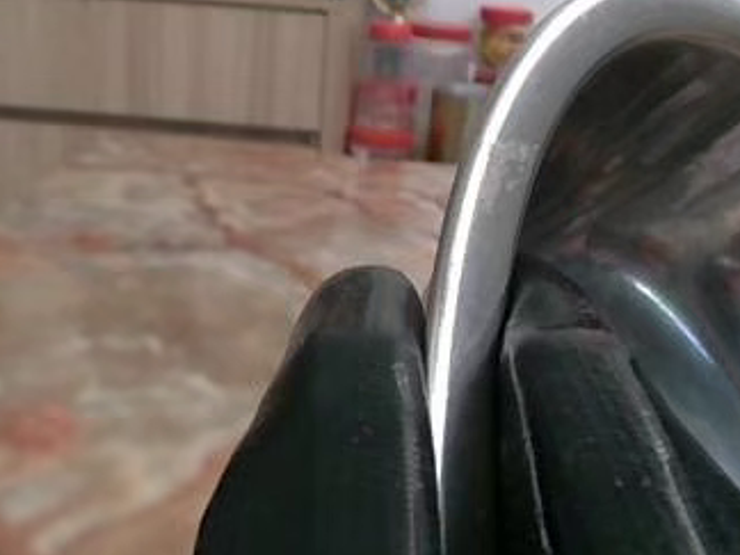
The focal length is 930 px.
> How far is point (622, 298) from me, looking through this camera?
I'd say 6 in.
> Is point (464, 393) less than 2 in away from where the picture was taken? Reply YES or NO.
NO
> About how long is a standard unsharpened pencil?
A standard unsharpened pencil is about 19 centimetres long.
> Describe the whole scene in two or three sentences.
Two dark gripper fingers are pinching the rim of a shiny metal, bowl-like object in the foreground. Behind it is a marble-patterned surface in cream, brown and reddish tones. In the blurry background there are light wooden panels and some clear containers with red lids.
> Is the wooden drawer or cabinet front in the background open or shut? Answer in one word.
Shut
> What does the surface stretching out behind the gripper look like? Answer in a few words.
A glossy, marble-patterned surface
